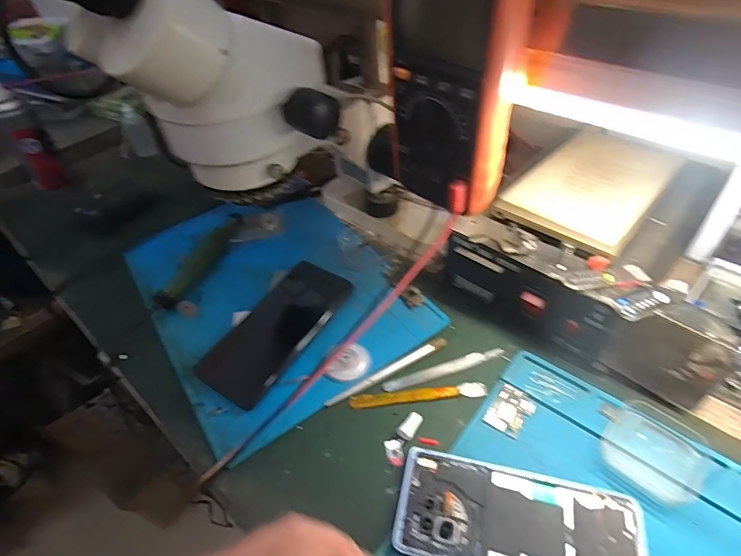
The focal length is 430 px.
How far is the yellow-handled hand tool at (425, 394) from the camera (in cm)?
38.8
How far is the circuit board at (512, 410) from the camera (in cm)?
36.8
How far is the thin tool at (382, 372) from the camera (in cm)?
40.3
